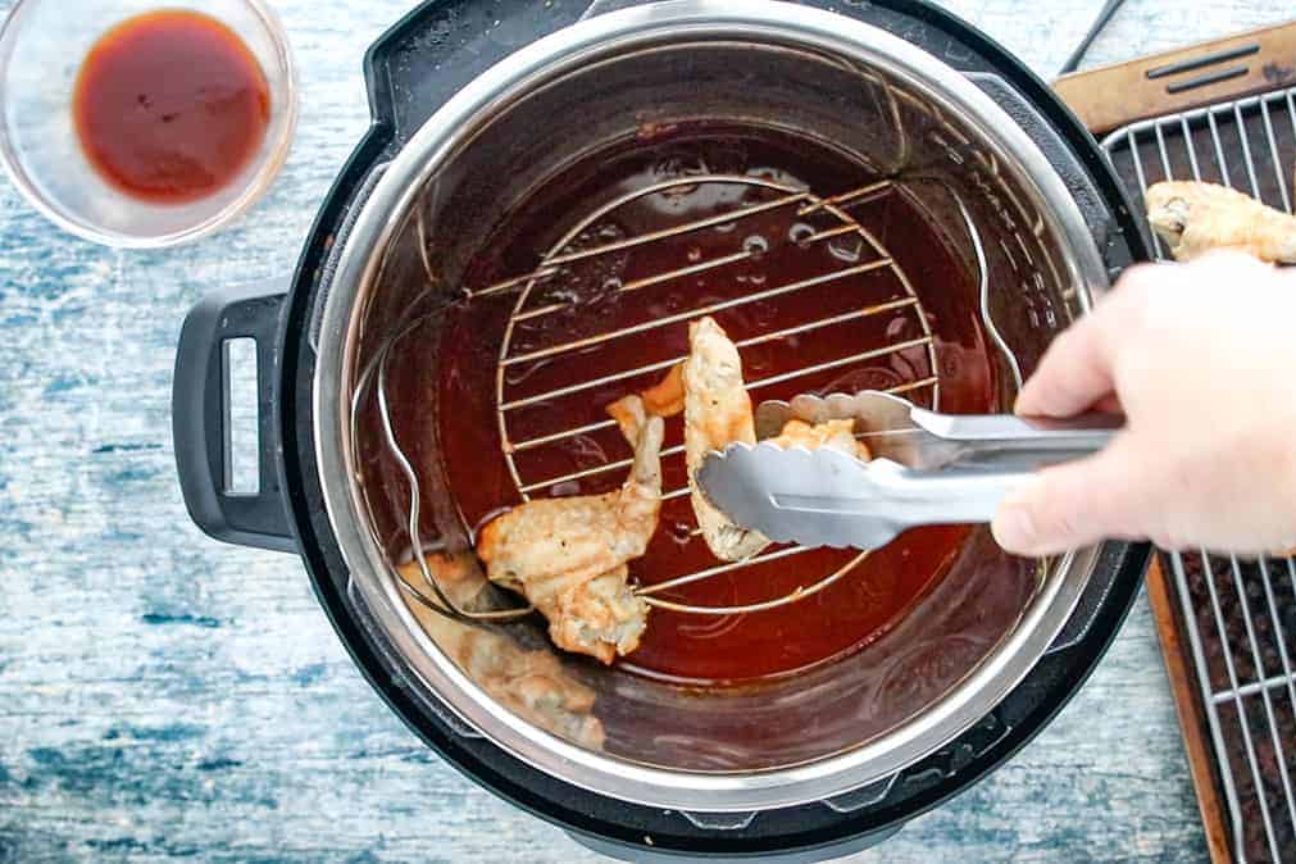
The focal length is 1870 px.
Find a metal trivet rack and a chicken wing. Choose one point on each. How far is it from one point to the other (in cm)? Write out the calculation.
Metal trivet rack: at (640, 377), depth ≈ 64.5 cm
Chicken wing: at (586, 548), depth ≈ 61.7 cm
Difference in the image plane ≈ 5.9 cm
Depth difference = 64.5 − 61.7 = 2.8 cm
Straight-line distance = √(difference in the image plane² + depth difference²) = √(5.9² + 2.8²) = 6.5 cm
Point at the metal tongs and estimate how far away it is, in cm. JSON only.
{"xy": [895, 468], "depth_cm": 51.6}
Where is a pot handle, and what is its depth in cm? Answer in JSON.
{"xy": [214, 417], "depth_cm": 60.3}
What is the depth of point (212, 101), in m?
0.677
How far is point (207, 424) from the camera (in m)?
0.601
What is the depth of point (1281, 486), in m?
0.447
